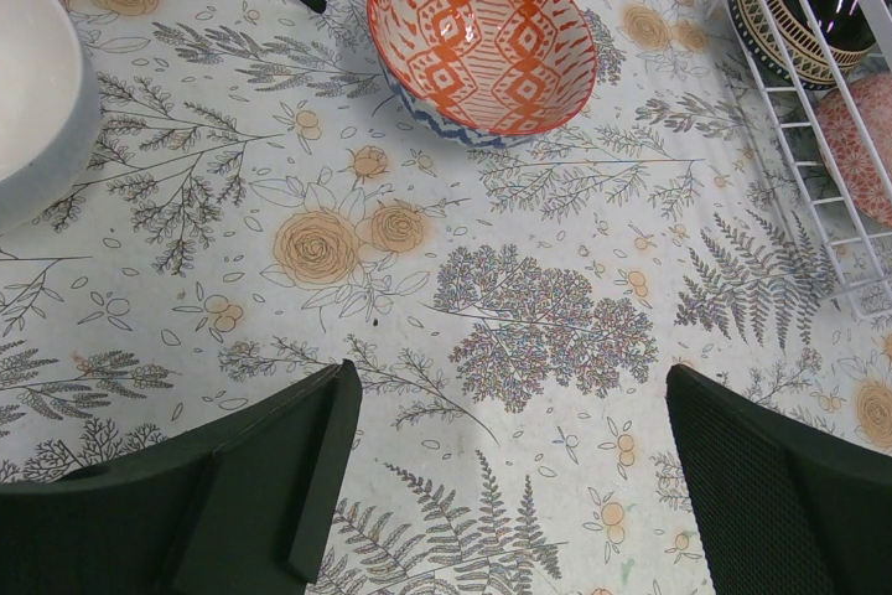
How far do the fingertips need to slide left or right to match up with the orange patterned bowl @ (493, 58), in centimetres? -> 1.2 cm left to line up with the orange patterned bowl @ (493, 58).
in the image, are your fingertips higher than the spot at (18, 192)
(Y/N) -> N.
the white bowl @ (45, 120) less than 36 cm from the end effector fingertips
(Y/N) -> Y
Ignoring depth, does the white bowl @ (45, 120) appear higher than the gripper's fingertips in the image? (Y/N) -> Y.
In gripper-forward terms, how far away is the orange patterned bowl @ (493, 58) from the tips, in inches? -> Approximately 9.0 in.
